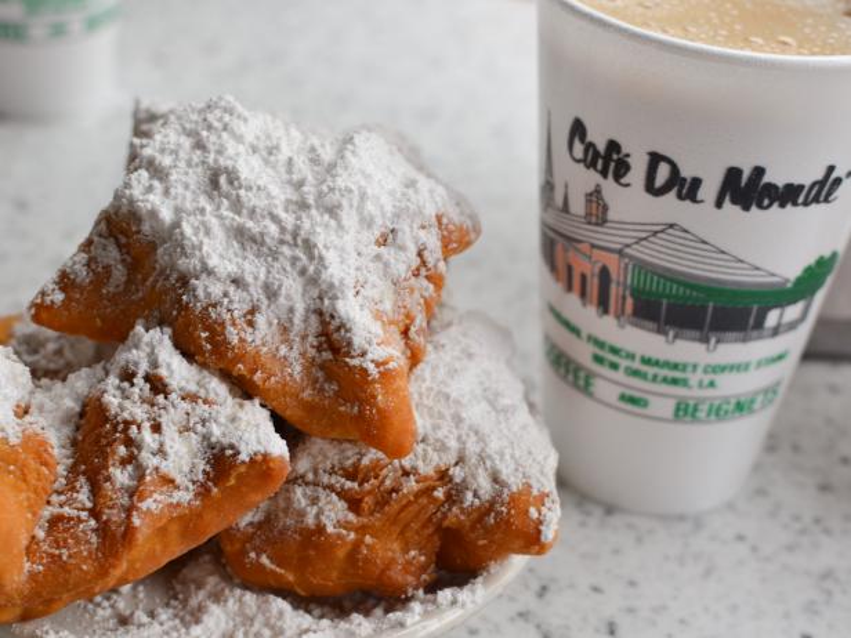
What's the distance from my viewpoint to the fried dough pastry seen at (272, 264)? Answer in meters. Answer in a sentence.
From the lens, the fried dough pastry seen at (272, 264) is about 0.410 metres away.
Determine whether the fried dough pastry seen at (272, 264) is narrower than 0.05 metres.
no
